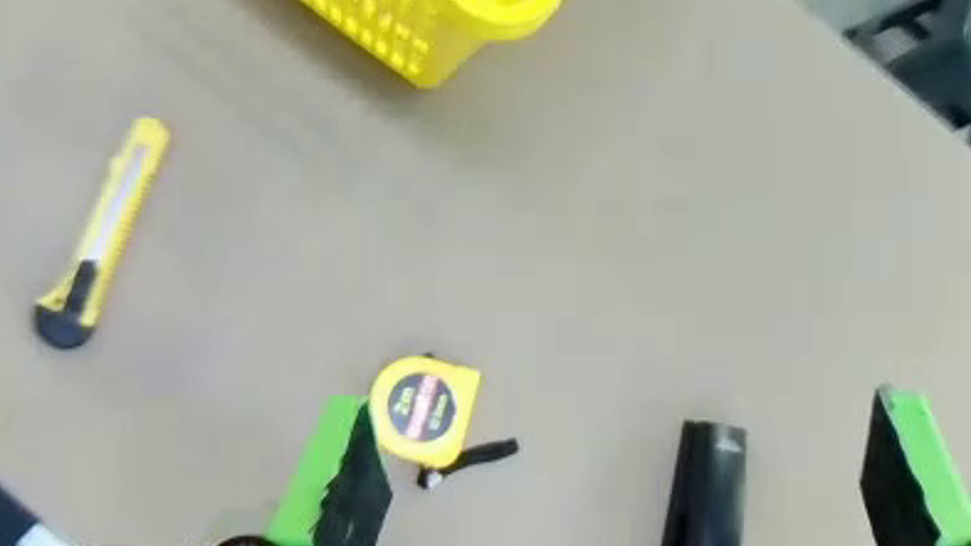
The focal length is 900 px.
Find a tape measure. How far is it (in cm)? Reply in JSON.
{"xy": [421, 401], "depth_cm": 48.3}
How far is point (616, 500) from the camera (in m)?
0.524
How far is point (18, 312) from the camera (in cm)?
43.0
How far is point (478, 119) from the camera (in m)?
0.565
